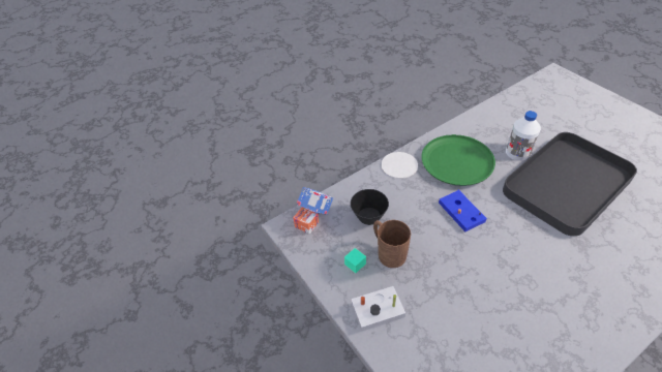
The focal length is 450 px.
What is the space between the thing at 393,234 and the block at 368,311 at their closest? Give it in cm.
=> 6 centimeters.
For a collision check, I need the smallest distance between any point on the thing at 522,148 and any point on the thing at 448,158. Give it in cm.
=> 5 centimeters.
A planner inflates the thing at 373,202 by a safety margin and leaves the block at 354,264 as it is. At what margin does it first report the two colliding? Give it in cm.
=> 8 centimeters.
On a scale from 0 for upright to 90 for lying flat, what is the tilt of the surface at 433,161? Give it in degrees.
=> 88 degrees.
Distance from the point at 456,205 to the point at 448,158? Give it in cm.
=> 19 centimeters.
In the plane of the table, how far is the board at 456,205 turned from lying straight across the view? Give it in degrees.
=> 63 degrees.
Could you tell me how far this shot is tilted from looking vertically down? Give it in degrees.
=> 42 degrees.
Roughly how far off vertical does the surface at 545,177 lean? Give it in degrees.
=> 90 degrees.
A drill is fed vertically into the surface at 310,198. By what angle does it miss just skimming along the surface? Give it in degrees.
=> 52 degrees.
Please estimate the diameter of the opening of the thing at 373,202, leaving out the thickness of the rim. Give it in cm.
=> 10 centimeters.
